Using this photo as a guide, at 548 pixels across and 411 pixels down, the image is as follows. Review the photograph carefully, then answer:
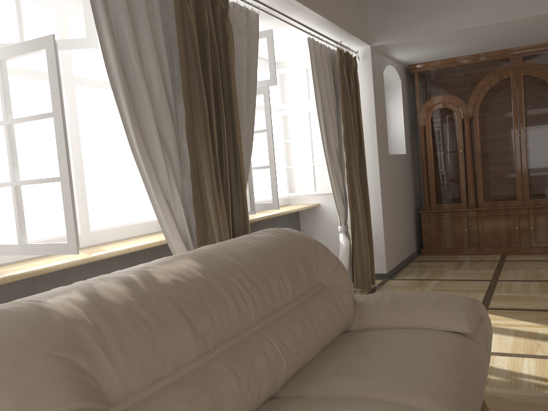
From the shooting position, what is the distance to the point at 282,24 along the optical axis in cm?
430

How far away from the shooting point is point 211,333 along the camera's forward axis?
5.08 ft

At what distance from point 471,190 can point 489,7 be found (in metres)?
2.23

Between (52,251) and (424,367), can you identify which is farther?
(52,251)

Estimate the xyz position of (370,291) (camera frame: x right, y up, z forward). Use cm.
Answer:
(89, -79, 501)

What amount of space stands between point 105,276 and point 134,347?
324mm

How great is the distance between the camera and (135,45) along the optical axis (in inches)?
96.5

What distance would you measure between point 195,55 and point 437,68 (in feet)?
14.5

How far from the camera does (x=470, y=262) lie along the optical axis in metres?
5.98

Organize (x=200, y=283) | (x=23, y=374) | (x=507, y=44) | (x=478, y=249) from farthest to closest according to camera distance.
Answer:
1. (x=478, y=249)
2. (x=507, y=44)
3. (x=200, y=283)
4. (x=23, y=374)

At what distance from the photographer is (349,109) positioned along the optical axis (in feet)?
15.9

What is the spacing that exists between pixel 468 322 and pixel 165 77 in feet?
5.82

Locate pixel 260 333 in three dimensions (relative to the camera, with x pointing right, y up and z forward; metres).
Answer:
(-0.04, -0.41, 1.74)

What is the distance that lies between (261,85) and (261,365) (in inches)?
115

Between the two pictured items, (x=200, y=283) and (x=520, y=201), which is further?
(x=520, y=201)

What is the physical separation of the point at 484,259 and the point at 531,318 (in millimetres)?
2356

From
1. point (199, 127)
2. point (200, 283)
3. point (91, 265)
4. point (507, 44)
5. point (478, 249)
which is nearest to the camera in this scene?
point (200, 283)

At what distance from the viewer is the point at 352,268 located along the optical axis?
496 cm

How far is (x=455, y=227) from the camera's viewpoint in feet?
21.2

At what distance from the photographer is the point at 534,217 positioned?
6.08 m

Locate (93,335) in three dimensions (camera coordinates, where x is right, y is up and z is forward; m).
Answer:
(-0.41, -0.29, 1.23)

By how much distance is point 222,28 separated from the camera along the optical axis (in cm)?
306

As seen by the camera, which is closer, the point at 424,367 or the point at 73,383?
the point at 73,383
